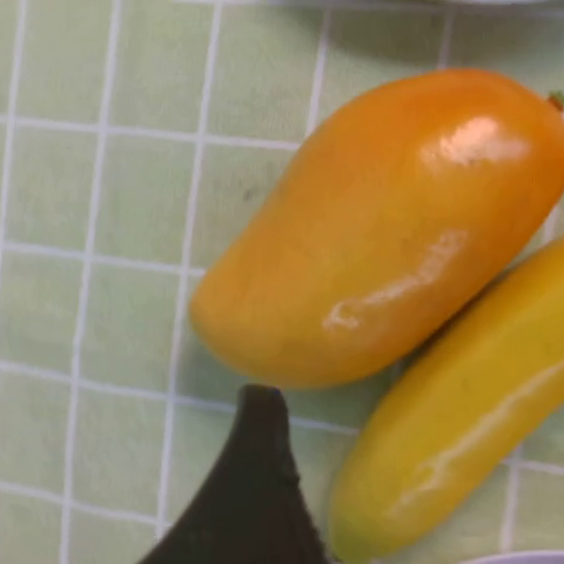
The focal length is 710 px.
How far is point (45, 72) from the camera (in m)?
0.275
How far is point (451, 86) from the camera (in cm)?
18.5
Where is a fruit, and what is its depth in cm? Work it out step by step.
Position in the image: (420, 188)
Edge pixels: (238, 370), (522, 87)
Apparent span = √((522 - 238)² + (370 - 87)²) = 401 px
Physical span ≈ 10.9 cm
Depth = focal length · physical span / apparent span = 710 · 10.9 / 401 = 19.3 cm
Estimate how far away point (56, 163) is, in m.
0.275
